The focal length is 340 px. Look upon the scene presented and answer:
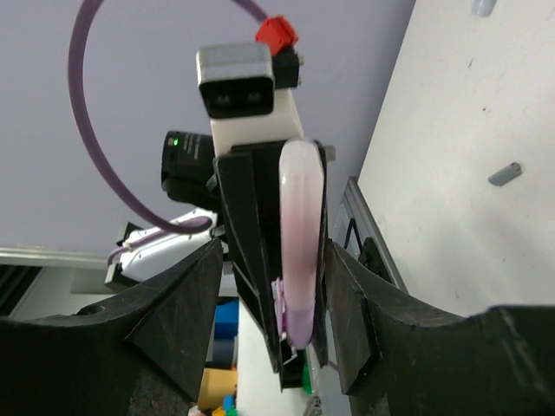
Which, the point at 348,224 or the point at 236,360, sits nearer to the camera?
the point at 348,224

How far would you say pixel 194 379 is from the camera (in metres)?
0.107

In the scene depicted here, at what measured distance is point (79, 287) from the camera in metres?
0.975

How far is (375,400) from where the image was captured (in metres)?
0.073

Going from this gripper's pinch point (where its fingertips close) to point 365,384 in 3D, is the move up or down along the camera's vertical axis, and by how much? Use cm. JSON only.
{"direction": "down", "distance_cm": 2.1}

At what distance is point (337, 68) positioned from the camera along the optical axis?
661 mm

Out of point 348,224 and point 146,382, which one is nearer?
point 146,382

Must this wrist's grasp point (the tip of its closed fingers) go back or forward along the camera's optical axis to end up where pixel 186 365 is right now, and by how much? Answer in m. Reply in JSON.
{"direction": "back", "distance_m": 0.051}

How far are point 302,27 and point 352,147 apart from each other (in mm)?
271

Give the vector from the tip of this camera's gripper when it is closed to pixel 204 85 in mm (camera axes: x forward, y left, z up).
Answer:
(33, 38, 84)

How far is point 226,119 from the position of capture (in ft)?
0.704

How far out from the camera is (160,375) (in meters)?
0.078

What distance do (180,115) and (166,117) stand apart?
0.098 feet

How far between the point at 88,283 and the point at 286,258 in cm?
102.8

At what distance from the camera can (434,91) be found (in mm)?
488

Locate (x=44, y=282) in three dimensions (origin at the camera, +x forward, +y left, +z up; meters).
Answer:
(3.000, 2.135, -0.676)

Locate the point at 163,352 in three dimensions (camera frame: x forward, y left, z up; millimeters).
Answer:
(80, 29, -35)

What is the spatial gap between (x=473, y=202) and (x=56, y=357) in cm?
42.2

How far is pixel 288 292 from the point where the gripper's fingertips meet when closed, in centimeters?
2.3

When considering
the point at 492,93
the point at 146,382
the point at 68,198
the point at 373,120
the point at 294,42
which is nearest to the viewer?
the point at 146,382

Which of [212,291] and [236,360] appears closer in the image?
[212,291]

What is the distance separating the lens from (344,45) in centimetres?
63.8

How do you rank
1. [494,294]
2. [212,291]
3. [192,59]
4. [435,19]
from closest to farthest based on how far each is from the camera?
[212,291] → [494,294] → [435,19] → [192,59]

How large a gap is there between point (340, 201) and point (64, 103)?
62.8cm

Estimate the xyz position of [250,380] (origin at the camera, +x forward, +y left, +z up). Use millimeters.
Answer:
(2295, 231, -1179)

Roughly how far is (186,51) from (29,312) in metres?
3.137

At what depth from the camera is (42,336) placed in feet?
0.147
